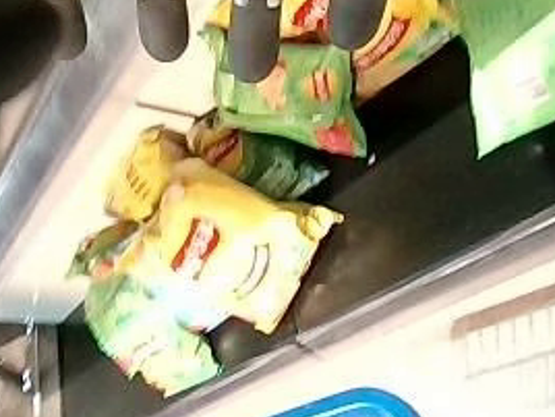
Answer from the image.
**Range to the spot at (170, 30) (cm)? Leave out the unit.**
19

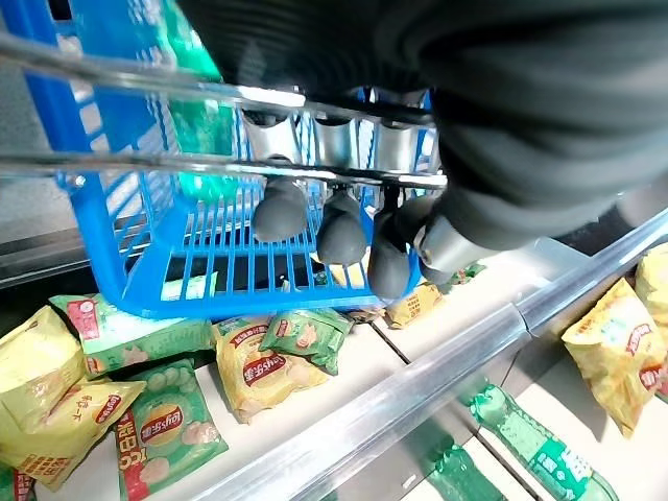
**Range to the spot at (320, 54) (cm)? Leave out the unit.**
7

